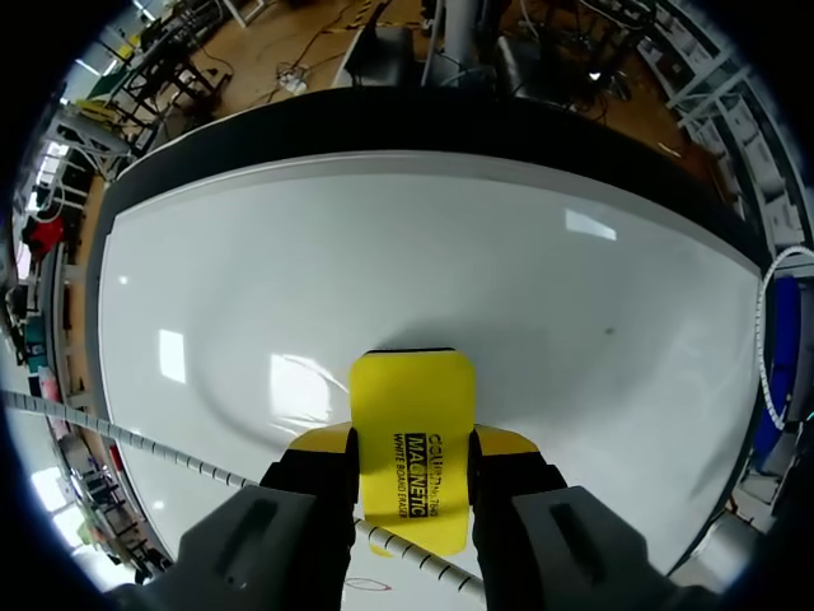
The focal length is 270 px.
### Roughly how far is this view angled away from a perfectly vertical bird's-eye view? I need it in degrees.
5

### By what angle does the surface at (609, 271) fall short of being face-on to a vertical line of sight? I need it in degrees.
0

